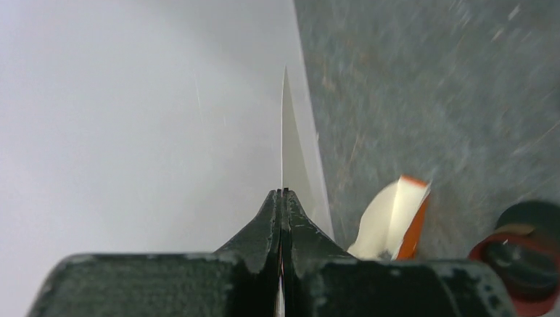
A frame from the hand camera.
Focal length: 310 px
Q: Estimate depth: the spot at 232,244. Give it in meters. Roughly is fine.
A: 0.09
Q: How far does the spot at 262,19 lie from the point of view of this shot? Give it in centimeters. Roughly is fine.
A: 59
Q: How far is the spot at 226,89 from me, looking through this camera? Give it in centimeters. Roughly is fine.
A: 53
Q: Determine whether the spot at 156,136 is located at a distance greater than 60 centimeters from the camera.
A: No.
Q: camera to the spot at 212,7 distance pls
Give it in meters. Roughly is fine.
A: 0.53
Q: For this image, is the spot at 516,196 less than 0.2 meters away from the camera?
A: No.
